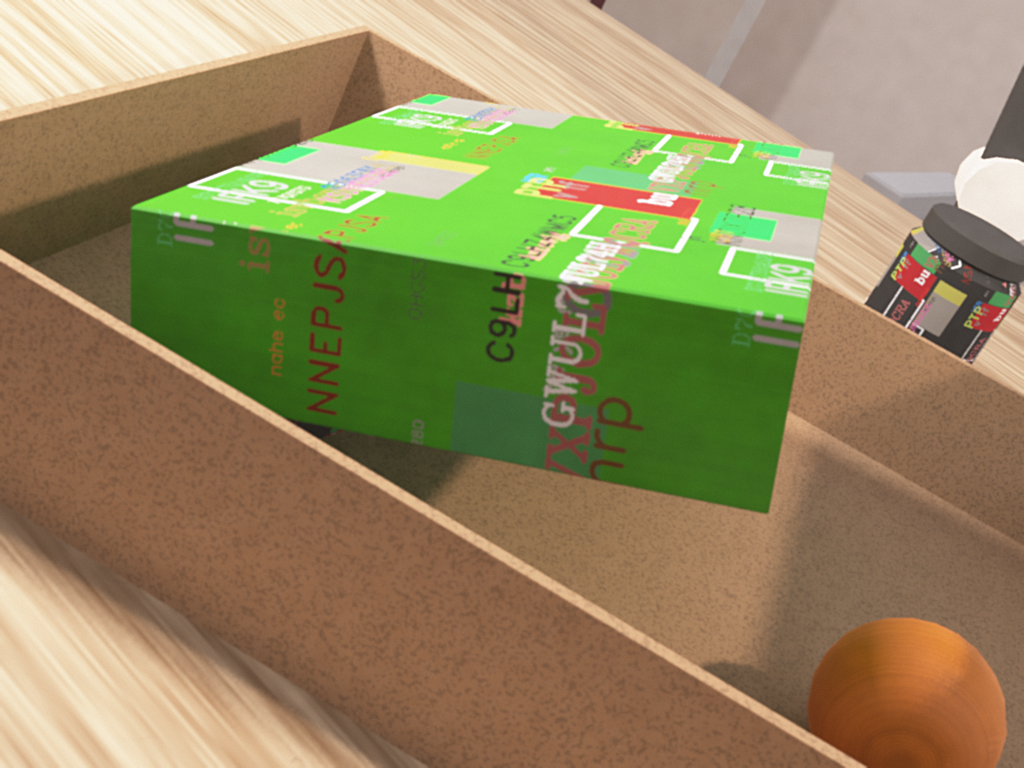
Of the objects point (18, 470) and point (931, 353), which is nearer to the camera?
point (18, 470)

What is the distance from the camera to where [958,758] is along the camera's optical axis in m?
0.439

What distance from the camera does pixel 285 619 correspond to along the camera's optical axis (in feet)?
1.301

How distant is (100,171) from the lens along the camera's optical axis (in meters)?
0.543

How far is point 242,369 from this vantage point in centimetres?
41.1

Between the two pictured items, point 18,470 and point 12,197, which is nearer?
point 18,470

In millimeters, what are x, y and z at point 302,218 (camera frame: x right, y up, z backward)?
(-64, 50, -410)

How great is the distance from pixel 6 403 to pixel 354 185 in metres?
0.135

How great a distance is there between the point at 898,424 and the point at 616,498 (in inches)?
8.84

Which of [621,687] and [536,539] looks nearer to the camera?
[621,687]

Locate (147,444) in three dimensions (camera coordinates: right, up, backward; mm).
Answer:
(-106, -18, -390)

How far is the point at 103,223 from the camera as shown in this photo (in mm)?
571

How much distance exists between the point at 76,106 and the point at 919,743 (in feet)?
1.220

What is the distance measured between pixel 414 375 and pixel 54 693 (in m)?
0.132

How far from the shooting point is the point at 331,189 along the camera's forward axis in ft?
1.480

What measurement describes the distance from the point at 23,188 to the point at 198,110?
0.395 feet

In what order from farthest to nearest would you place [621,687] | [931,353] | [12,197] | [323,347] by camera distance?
[931,353], [12,197], [323,347], [621,687]

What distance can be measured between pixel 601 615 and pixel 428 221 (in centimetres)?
13.7

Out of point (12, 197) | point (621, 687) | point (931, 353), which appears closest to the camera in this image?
point (621, 687)

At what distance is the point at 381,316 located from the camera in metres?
0.394

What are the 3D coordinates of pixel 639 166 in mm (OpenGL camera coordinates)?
(52, 89, -548)

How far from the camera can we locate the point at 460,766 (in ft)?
1.297

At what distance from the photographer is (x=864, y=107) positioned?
131.76 inches
